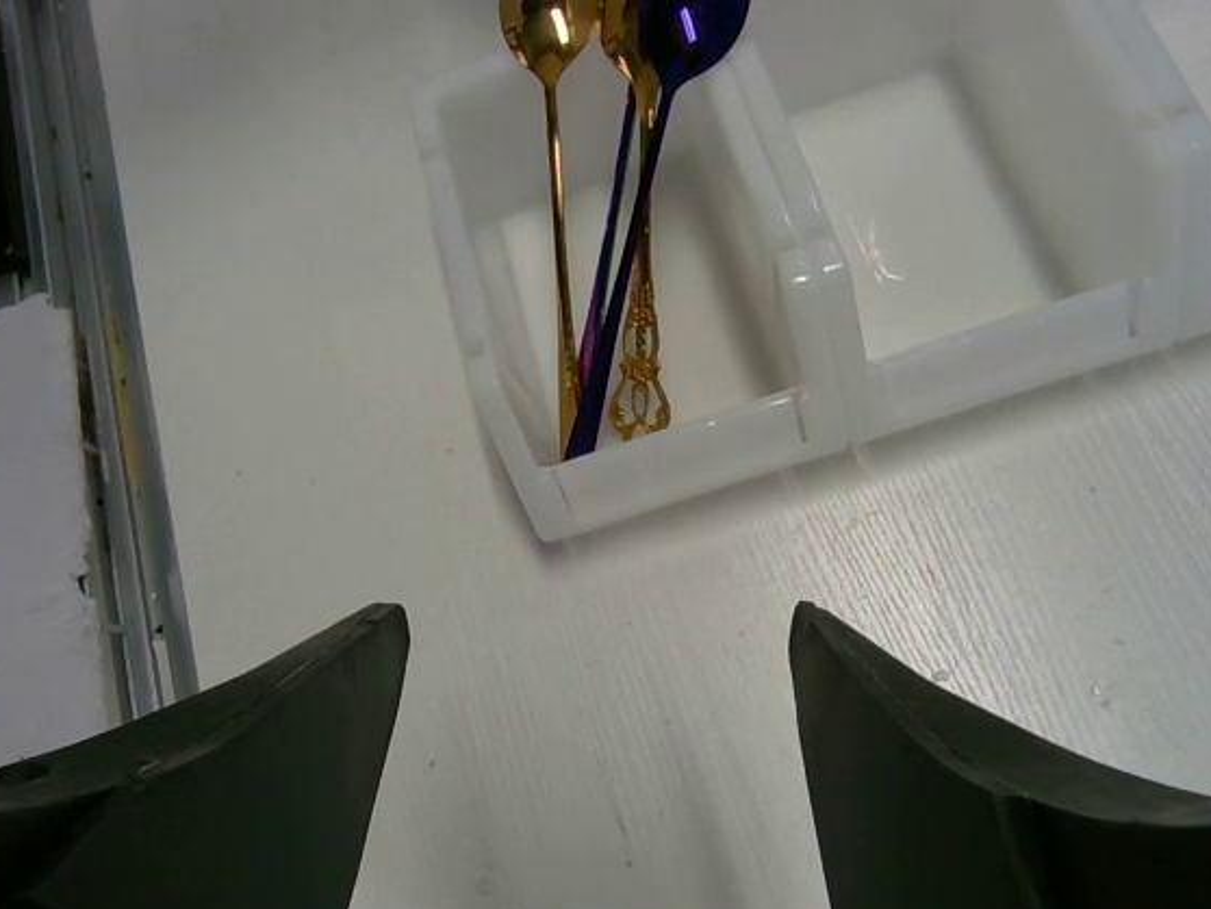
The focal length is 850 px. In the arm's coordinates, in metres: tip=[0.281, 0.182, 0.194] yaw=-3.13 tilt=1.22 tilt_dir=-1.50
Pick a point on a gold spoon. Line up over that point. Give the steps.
Gold spoon: pixel (547, 33)
Going straight down, the gripper lands at: (692, 729)
Gap right in the picture: about -0.041 m
Gap up in the picture: about 0.248 m
Picture right, in the arm's axes = (cos(yaw), sin(yaw)) = (cos(-3.13), sin(-3.13)) = (-1.000, -0.012)
Picture up, in the arm's axes = (-sin(yaw), cos(yaw)) = (0.012, -1.000)
Move = gap right * picture right + gap up * picture up = -0.041 * (-1.000, -0.012) + 0.248 * (0.012, -1.000) = (0.044, -0.248) m
Goal = tip + move = (0.281, 0.182) + (0.044, -0.248) = (0.325, -0.066) m
Distance to move = sqrt(0.044^2 + (-0.248)^2) = 0.252 m
Lined up before moving (within 0.02 m)? 0.252 >= 0.02, so no
